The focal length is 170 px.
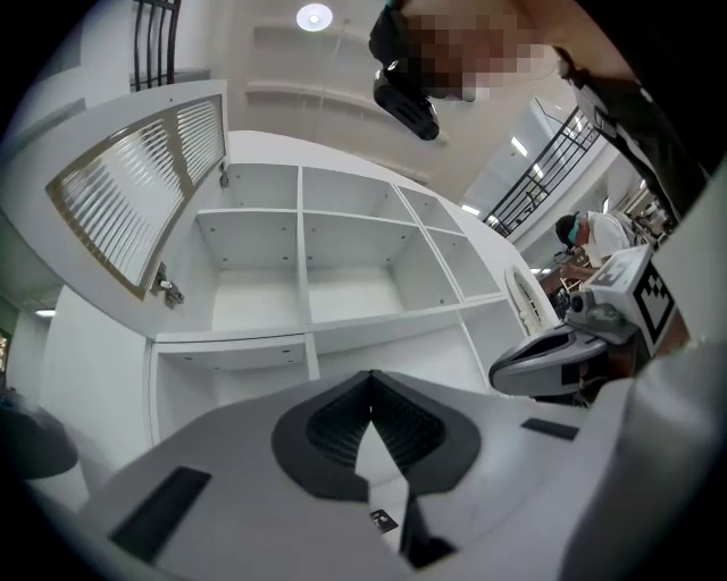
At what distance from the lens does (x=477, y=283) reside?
65.4cm

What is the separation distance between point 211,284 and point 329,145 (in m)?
4.834

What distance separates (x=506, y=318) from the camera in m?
0.561

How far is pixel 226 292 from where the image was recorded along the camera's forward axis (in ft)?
1.535

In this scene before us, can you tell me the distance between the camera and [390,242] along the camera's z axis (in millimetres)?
618

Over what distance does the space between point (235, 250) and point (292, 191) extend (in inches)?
14.35

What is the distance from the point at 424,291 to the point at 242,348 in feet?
1.746

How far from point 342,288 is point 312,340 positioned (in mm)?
367

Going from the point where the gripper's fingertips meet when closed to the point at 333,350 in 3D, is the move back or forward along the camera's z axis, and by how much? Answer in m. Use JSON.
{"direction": "forward", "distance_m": 0.364}

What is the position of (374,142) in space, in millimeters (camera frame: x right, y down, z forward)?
(220, -3869, 3721)

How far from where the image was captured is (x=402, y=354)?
58.2 cm

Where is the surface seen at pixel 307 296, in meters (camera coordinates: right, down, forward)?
(-0.105, 0.016, 0.296)

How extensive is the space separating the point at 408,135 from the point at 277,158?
450.8 centimetres

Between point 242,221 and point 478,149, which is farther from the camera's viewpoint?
point 478,149

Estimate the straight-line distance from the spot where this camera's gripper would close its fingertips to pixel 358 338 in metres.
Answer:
0.310

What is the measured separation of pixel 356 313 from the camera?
0.596m

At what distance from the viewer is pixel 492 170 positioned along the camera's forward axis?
3.806 metres

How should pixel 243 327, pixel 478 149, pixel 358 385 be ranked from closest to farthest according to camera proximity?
pixel 358 385 < pixel 243 327 < pixel 478 149

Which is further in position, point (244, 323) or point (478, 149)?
point (478, 149)

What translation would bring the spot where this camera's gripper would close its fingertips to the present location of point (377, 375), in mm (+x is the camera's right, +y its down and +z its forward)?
(-1, 2, -8)

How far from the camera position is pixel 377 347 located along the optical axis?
0.562 meters

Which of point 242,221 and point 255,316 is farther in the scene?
point 255,316

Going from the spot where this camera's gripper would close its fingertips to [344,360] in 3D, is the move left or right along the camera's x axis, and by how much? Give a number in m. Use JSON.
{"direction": "left", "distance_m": 0.073}

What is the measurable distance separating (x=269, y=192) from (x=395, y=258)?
1.988 feet

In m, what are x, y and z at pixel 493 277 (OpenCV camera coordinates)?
(0.509, -0.042, 0.591)

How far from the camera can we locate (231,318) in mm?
438

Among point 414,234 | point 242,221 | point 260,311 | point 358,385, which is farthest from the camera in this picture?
point 414,234
